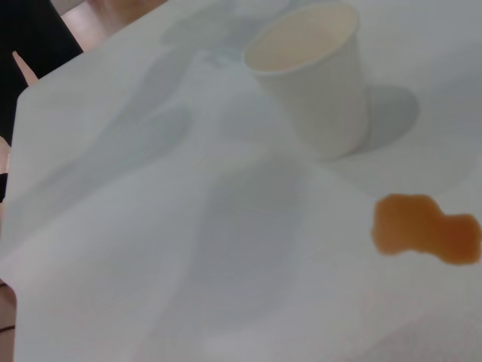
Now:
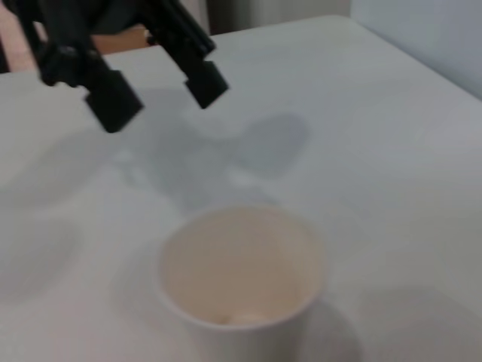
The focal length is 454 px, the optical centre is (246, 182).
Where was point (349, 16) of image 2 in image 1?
out of view
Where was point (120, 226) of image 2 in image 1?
[215, 97]
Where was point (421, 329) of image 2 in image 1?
[460, 74]
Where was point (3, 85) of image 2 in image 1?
[100, 49]
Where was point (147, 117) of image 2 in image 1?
[213, 27]
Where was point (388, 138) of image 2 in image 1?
out of view
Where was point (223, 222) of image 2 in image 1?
[278, 33]
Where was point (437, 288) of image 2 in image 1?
[472, 46]
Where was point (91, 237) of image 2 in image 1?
[197, 110]
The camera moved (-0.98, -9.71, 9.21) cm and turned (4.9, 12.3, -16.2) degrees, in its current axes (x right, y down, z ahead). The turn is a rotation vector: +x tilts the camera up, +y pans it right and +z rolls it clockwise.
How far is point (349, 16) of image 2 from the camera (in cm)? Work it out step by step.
Match in image 1: out of view, so can't triangulate
Estimated depth ≈ 69.4 cm
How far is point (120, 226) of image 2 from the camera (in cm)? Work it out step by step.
Match in image 1: (215, 97)
Lens distortion: small
With the camera's turn undone = (215, 97) rotated by (-4.9, -12.3, 16.2) degrees = (137, 115)
Disparity in y = 115 - 226 = -111 px
Pixels from centre = 115 - 182 = -67 px
Depth = (focal length × move down - pixels from centre × move ahead) / disparity = (454 × (-9.71) - (-67) × 9.21) / (-111) = (-4408.34 - (-617.07)) / (-111) = -3791.27 / (-111) = 34.2 cm
